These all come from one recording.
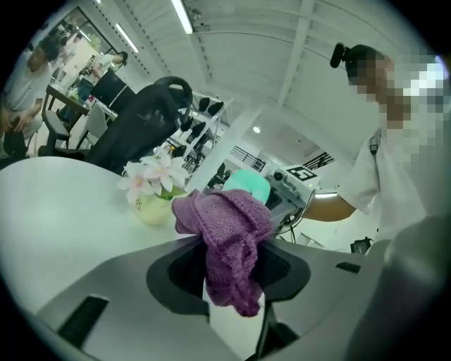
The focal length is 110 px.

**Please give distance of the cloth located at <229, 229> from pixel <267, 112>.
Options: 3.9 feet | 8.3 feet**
8.3 feet

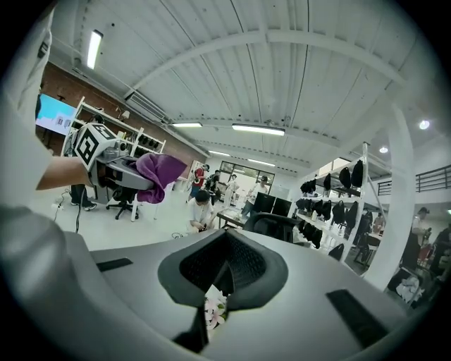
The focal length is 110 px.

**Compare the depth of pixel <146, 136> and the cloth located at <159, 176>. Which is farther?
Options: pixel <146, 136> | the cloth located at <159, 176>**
pixel <146, 136>

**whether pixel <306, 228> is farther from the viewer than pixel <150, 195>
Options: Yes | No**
Yes

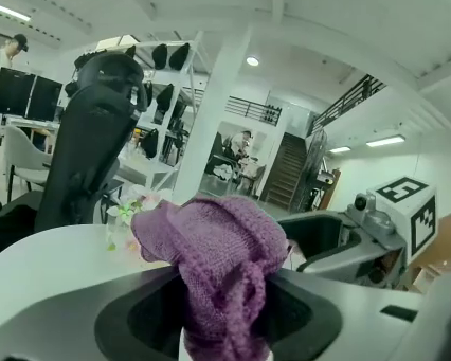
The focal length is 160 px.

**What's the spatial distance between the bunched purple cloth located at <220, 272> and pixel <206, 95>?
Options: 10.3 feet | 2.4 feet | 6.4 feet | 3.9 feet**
6.4 feet

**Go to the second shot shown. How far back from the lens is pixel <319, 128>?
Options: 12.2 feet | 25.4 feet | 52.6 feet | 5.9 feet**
5.9 feet

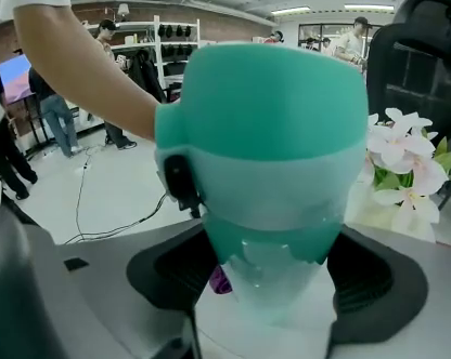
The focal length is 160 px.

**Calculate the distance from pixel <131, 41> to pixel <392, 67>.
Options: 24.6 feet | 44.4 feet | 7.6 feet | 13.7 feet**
13.7 feet

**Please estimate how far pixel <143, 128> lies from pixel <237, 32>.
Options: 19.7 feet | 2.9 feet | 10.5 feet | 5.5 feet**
19.7 feet

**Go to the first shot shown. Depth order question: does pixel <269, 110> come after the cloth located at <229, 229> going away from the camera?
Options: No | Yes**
Yes

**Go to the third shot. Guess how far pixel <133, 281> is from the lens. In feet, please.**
0.2 feet

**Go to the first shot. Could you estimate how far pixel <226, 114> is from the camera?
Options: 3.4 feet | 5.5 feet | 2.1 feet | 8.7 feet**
5.5 feet

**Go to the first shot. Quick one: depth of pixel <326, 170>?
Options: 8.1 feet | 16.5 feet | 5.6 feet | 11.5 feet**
8.1 feet

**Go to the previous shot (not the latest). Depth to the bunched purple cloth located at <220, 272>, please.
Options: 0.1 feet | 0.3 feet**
0.3 feet

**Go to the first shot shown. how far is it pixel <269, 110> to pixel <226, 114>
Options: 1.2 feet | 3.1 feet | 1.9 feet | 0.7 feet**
3.1 feet

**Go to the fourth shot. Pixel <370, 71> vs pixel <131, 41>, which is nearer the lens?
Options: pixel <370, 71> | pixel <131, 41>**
pixel <370, 71>

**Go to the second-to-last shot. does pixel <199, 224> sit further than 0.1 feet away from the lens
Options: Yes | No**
Yes

